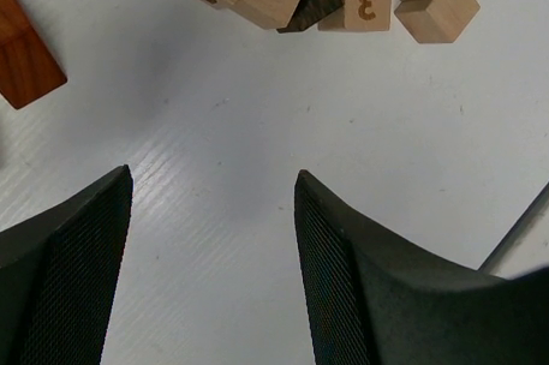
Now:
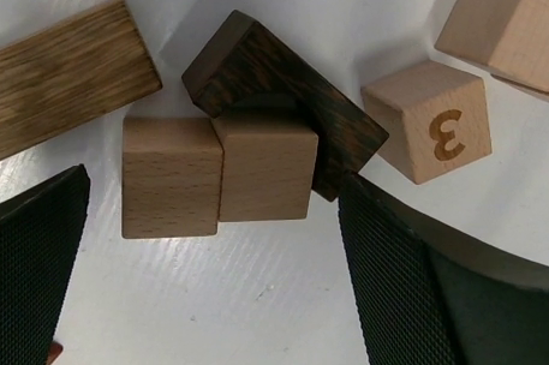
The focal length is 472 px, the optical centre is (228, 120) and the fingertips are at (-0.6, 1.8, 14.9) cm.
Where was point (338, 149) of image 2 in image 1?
out of view
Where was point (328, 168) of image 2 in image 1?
[306, 7]
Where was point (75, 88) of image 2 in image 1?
out of view
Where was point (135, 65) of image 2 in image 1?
out of view
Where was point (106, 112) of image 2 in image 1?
out of view
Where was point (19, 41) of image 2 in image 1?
out of view
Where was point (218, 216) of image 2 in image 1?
out of view
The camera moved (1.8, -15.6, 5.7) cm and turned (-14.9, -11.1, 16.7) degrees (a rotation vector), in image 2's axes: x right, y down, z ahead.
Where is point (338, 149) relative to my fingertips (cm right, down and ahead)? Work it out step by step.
Same point in image 1: out of view, so can't triangulate
Depth ≈ 14.9 cm
Right of the camera = (x − centre x) × depth ÷ focal length = (338 − 228) × 14.9 ÷ 472 = 3.5 cm
Down from the camera = (y − centre y) × depth ÷ focal length = (149 − 120) × 14.9 ÷ 472 = 0.9 cm
Offset = (right, down, depth) − fingertips = (3.5, 0.9, 14.9) − (-0.6, 1.8, 14.9) = (4.1, -0.9, 0.0) cm
Would the fingertips close on that exact spot? maybe
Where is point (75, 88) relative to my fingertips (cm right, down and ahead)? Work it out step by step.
Same point in image 1: out of view, so can't triangulate
Depth ≈ 14.0 cm
Right of the camera = (x − centre x) × depth ÷ focal length = (75 − 228) × 14.0 ÷ 472 = -4.5 cm
Down from the camera = (y − centre y) × depth ÷ focal length = (88 − 120) × 14.0 ÷ 472 = -0.9 cm
Offset = (right, down, depth) − fingertips = (-4.5, -0.9, 14.0) − (-0.6, 1.8, 14.9) = (-3.9, -2.7, -0.9) cm
Would the fingertips close on that exact spot? no
